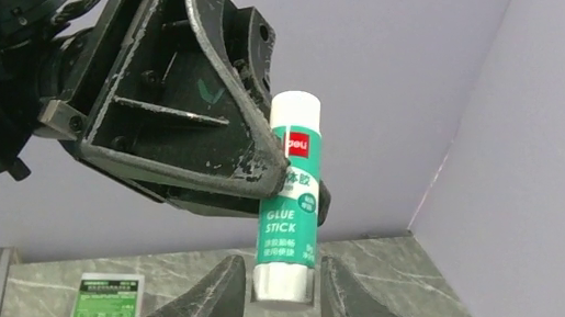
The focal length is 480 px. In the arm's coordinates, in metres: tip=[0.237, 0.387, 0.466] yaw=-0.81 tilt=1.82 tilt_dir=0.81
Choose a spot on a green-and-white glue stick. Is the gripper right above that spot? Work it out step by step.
Green-and-white glue stick: at (287, 251)
Going straight down, the gripper lands at: (283, 268)
Error right in the image ≈ 0.000 m
Error up in the image ≈ -0.001 m
Image right, in the arm's axes = (cos(yaw), sin(yaw)) = (cos(-0.81), sin(-0.81)) = (0.689, -0.724)
Image up, in the arm's axes = (-sin(yaw), cos(yaw)) = (0.724, 0.689)
Move = error right × image right + error up × image up = 0.000 × (0.689, -0.724) + (-0.001) × (0.724, 0.689) = (-0.001, -0.001) m
Goal = tip + move = (0.237, 0.387) + (-0.001, -0.001) = (0.236, 0.386) m
Distance to move = √((-0.001)² + (-0.001)²) = 0.001 m
Lined up (within 0.02 m)? 0.001 < 0.02, so yes
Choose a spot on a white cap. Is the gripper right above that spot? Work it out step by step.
White cap: at (294, 106)
Going straight down, the gripper lands at: (283, 268)
Error right in the image ≈ -0.005 m (measured parallel to the ground, though from here the point appears right of the landing spot)
Error up in the image ≈ 0.043 m
Image right, in the arm's axes = (cos(yaw), sin(yaw)) = (cos(-0.81), sin(-0.81)) = (0.689, -0.724)
Image up, in the arm's axes = (-sin(yaw), cos(yaw)) = (0.724, 0.689)
Move = error right × image right + error up × image up = -0.005 × (0.689, -0.724) + 0.043 × (0.724, 0.689) = (0.028, 0.033) m
Goal = tip + move = (0.237, 0.387) + (0.028, 0.033) = (0.265, 0.420) m
Distance to move = √(0.028² + 0.033²) = 0.043 m
Lined up (within 0.02 m)? 0.043 ≥ 0.02, so no
